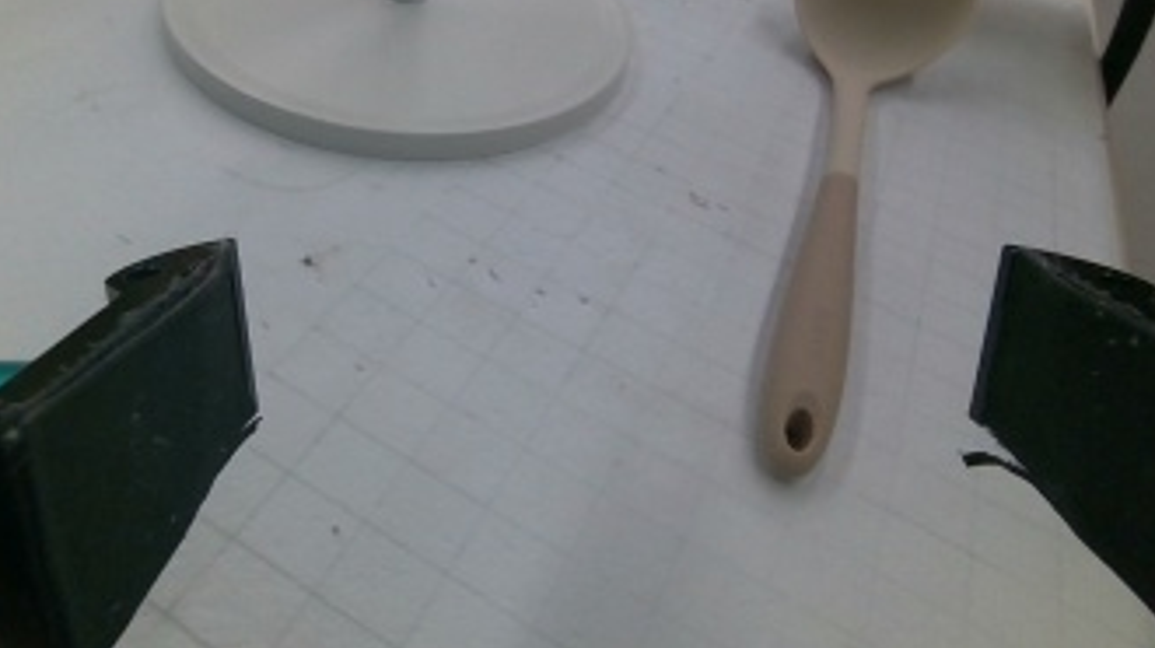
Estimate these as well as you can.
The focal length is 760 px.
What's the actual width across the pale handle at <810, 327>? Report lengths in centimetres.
2.2 cm
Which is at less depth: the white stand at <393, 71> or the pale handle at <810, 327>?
the pale handle
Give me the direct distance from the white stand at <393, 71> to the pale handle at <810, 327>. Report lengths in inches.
7.2 in
